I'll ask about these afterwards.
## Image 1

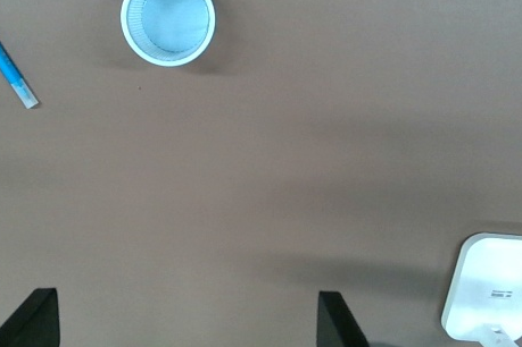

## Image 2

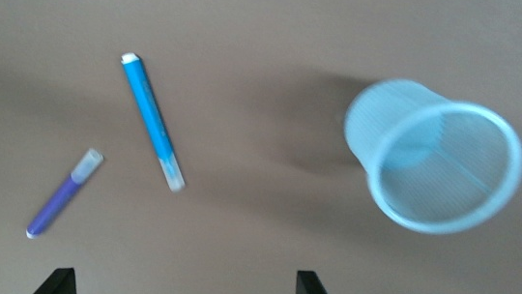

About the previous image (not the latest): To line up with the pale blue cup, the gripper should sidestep left.
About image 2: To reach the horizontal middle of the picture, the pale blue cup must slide left.
